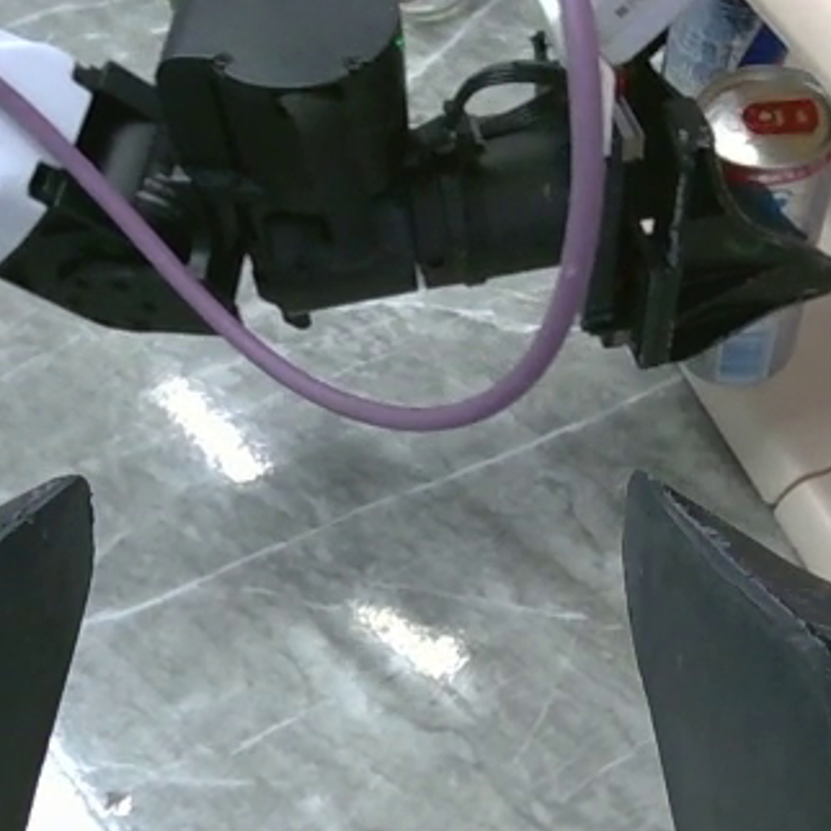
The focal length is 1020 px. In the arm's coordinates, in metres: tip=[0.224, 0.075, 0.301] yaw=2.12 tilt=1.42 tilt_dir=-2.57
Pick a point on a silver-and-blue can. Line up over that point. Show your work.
Silver-and-blue can: at (716, 40)
Going straight down, the gripper lands at: (460, 809)
Gap right in the picture: about 0.123 m
Gap up in the picture: about 0.283 m
Picture right, in the arm's axes = (cos(yaw), sin(yaw)) = (cos(2.12), sin(2.12)) = (-0.522, 0.853)
Picture up, in the arm's axes = (-sin(yaw), cos(yaw)) = (-0.853, -0.522)
Move = gap right * picture right + gap up * picture up = 0.123 * (-0.522, 0.853) + 0.283 * (-0.853, -0.522) = (-0.306, -0.043) m
New position = tip + move = (0.224, 0.075) + (-0.306, -0.043) = (-0.082, 0.032) m
Distance to move = sqrt((-0.306)^2 + (-0.043)^2) = 0.309 m
Already lined up (within 0.02 m)? 0.309 >= 0.02, so no
